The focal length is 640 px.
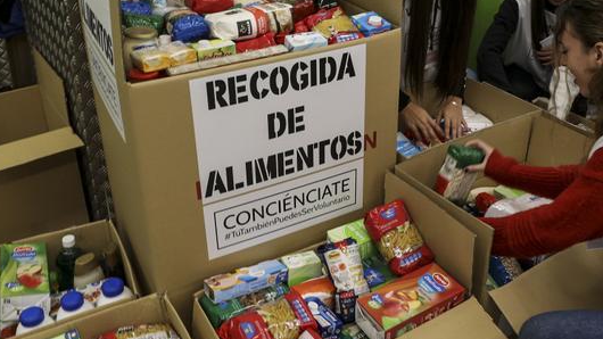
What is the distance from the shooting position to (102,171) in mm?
2233

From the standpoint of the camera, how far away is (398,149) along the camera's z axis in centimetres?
223

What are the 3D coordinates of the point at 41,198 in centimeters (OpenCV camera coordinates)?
(-100, 10, 253)

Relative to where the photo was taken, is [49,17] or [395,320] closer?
[395,320]

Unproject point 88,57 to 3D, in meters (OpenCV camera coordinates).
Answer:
(-0.66, -0.35, 1.98)

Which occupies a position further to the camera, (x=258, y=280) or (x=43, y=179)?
(x=43, y=179)

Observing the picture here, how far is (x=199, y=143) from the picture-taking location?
162 cm

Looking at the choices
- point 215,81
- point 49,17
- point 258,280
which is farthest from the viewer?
point 49,17

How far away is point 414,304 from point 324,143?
49cm

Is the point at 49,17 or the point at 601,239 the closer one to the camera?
the point at 601,239

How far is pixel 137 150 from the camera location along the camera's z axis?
155cm

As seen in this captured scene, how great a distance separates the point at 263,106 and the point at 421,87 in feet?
3.09

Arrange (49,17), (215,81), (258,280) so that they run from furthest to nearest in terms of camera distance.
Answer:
(49,17) > (258,280) > (215,81)

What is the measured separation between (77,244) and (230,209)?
1.94 ft

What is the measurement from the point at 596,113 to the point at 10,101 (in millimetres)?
2312

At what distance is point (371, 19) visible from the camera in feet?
5.89

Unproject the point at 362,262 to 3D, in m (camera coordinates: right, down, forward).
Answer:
(0.18, 0.27, 1.93)

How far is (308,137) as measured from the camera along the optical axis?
1.77m

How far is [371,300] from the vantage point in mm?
1752

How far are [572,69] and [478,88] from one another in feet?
3.16

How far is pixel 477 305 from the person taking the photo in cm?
175

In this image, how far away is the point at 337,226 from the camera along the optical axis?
2.01 meters

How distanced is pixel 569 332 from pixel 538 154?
0.88 meters
